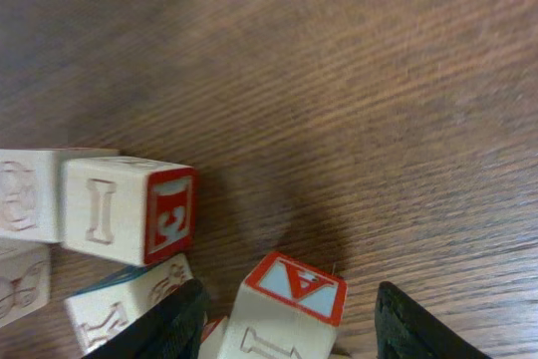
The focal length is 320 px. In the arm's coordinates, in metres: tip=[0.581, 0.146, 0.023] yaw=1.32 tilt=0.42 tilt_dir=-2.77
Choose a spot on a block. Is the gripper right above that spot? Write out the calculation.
Block: pixel (130, 215)
Going straight down, the gripper lands at: (287, 297)
Gap right in the picture: about -0.047 m
Gap up in the picture: about 0.023 m
Picture right, in the arm's axes = (cos(yaw), sin(yaw)) = (cos(1.32), sin(1.32)) = (0.248, 0.969)
Picture up, in the arm's axes = (-sin(yaw), cos(yaw)) = (-0.969, 0.248)
Move = gap right * picture right + gap up * picture up = -0.047 * (0.248, 0.969) + 0.023 * (-0.969, 0.248) = (-0.034, -0.040) m
New position = tip + move = (0.581, 0.146) + (-0.034, -0.040) = (0.547, 0.106) m
Length of the move = sqrt((-0.034)^2 + (-0.040)^2) = 0.052 m
Lined up (within 0.02 m)? 0.052 >= 0.02, so no
